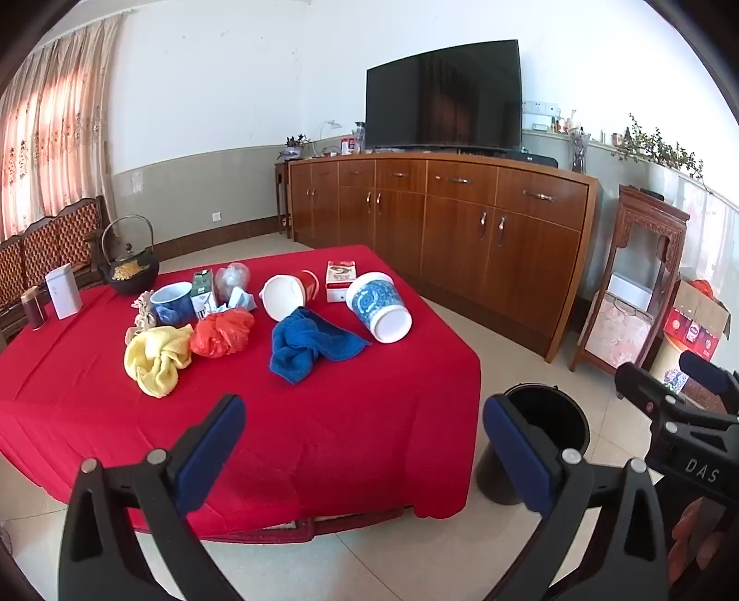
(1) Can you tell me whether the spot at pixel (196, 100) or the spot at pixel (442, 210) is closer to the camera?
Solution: the spot at pixel (442, 210)
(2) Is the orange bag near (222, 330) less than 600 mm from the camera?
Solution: yes
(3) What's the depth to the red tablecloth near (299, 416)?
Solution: roughly 288 mm
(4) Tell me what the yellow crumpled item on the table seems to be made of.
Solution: soft fabric
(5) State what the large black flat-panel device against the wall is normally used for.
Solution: watching programmes and videos
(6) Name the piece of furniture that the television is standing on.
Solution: a long wooden cabinet
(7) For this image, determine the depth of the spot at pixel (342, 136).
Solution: roughly 2135 mm
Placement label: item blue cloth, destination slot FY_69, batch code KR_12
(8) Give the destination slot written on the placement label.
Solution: FY_69
